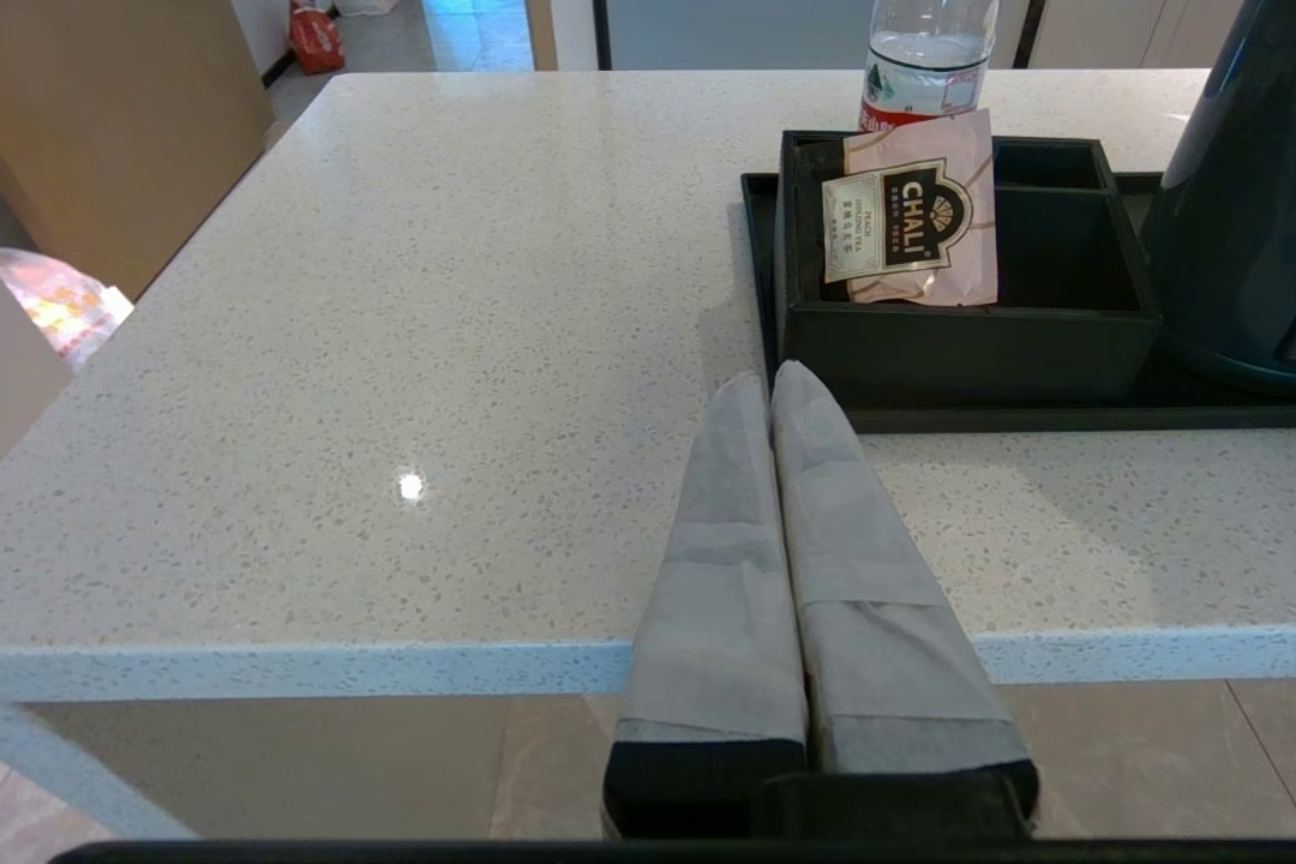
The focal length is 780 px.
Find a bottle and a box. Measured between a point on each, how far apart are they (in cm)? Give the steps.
Bottle: pixel (931, 34), depth ≈ 38.5 cm
Box: pixel (1055, 346), depth ≈ 34.5 cm
Gap across the image ≈ 16.6 cm
Depth gap = 38.5 - 34.5 = 4.0 cm
Straight-line distance = √(gap across the image² + depth gap²) = √(16.6² + 4.0²) = 17.1 cm
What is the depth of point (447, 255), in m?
0.490
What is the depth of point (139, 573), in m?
0.314
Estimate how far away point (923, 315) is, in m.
0.335
